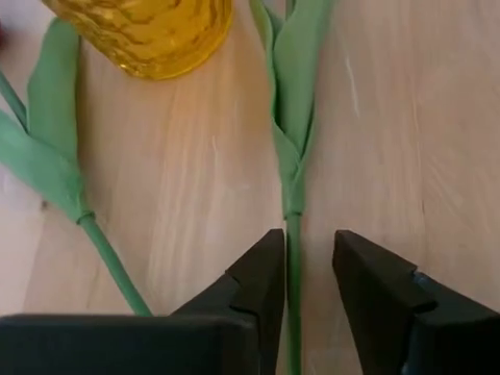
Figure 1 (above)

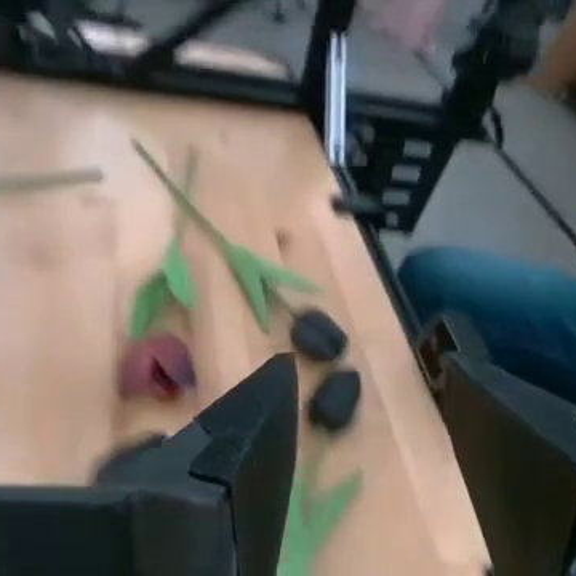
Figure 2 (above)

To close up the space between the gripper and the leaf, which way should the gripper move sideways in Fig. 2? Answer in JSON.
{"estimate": "left"}
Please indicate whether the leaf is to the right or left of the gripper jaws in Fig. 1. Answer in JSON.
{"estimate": "left"}
